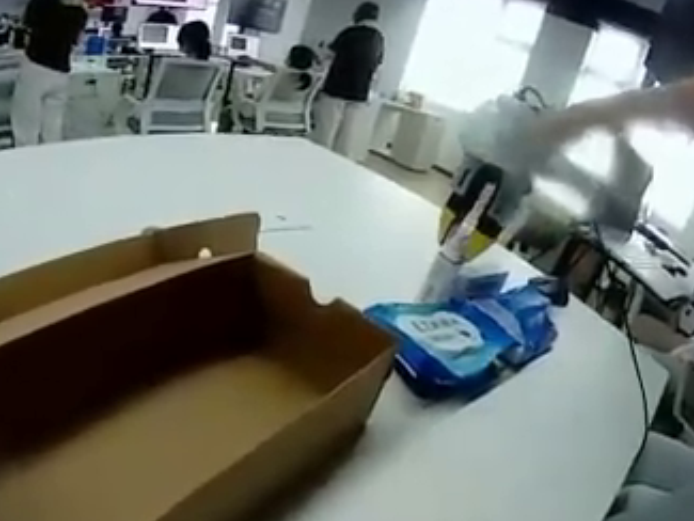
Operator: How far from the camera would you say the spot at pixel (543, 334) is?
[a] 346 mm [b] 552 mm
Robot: b
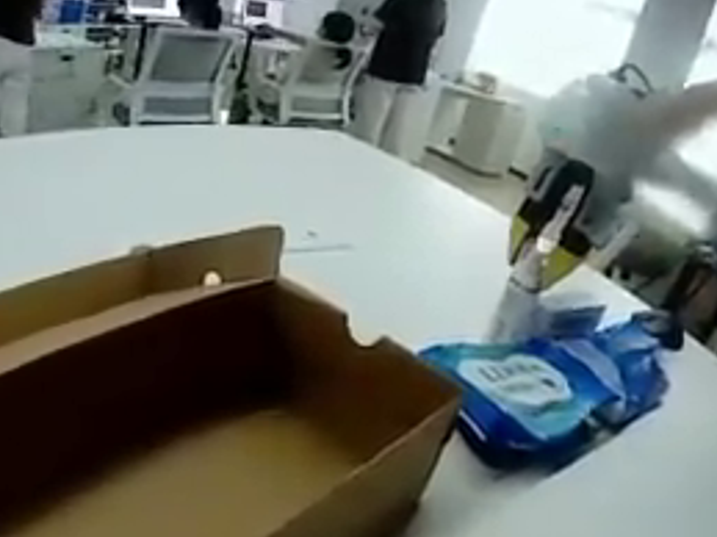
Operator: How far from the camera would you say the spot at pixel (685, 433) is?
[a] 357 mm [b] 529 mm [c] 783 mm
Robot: b
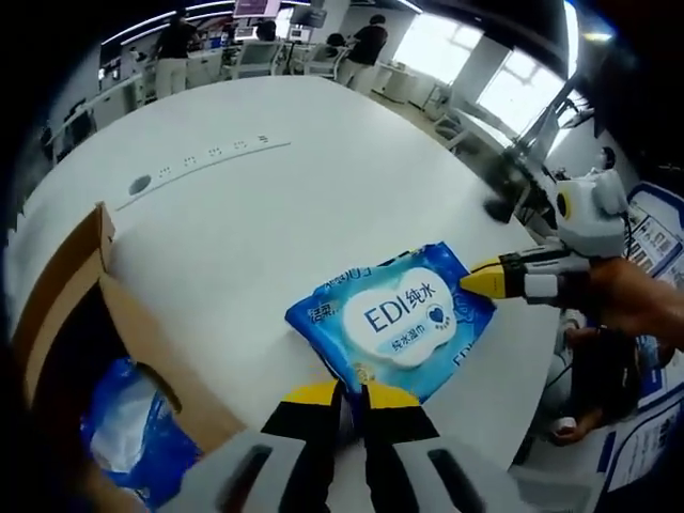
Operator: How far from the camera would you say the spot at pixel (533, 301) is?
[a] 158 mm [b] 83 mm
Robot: a
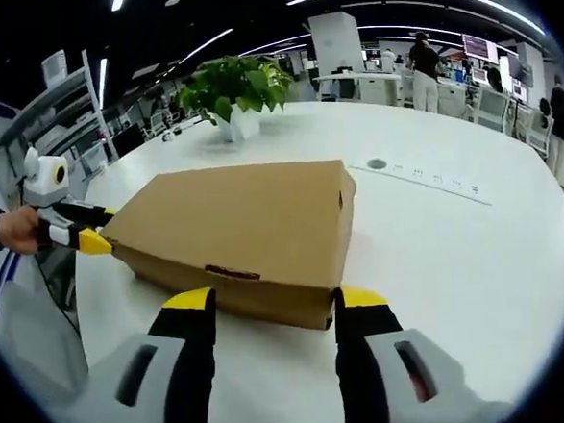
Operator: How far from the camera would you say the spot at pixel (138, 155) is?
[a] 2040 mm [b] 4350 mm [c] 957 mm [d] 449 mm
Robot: c
